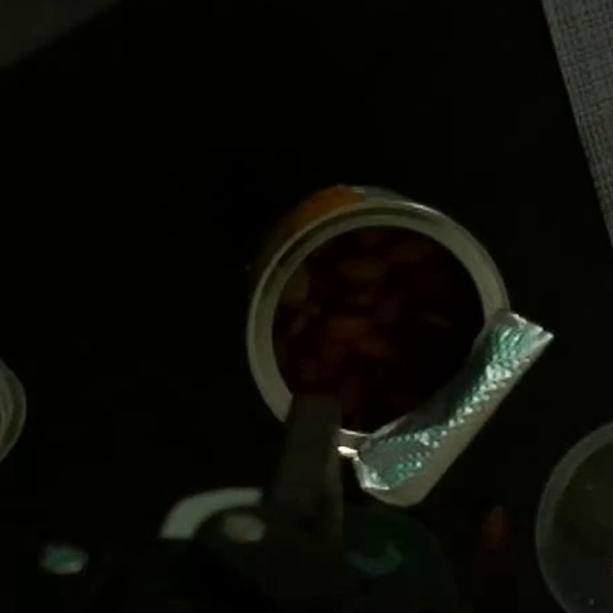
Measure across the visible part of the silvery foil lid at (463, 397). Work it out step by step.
Physical size ≈ 7.5 cm
Endpoints: (369, 492), (536, 325)
Size in pixels = √((536 − 369)² + (492 − 325)²) = 236 px
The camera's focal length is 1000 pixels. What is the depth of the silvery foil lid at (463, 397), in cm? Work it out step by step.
Depth = focal length × physical size ÷ size in pixels = 1000 × 7.5 ÷ 236 = 31.8 cm
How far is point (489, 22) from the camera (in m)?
0.366
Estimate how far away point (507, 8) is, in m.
0.366
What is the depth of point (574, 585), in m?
0.415
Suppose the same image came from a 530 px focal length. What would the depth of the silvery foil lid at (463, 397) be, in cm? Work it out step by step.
Depth = focal length × physical size ÷ size in pixels = 530 × 7.5 ÷ 236 = 16.8 cm
